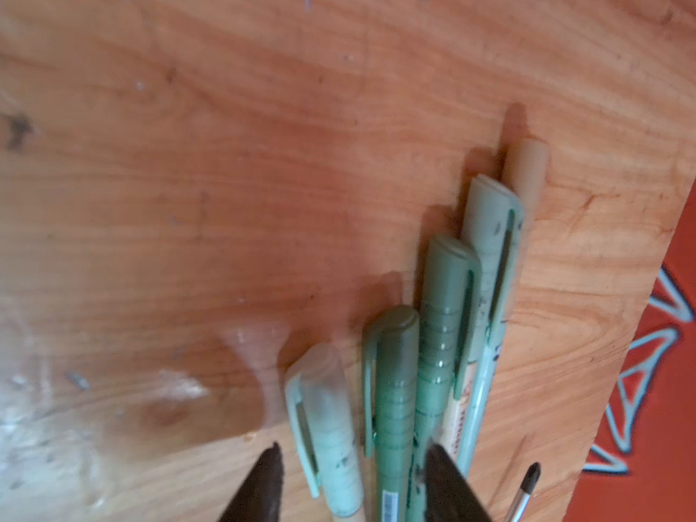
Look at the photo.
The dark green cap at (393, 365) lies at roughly 0.108 m from the camera.
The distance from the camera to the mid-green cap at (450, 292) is 0.109 m.
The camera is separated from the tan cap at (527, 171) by 0.110 m.
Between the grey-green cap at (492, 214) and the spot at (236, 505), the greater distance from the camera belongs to the grey-green cap at (492, 214).
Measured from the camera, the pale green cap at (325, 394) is 0.097 m away.
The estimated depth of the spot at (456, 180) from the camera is 0.113 m.
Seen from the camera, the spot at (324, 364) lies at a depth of 0.099 m.
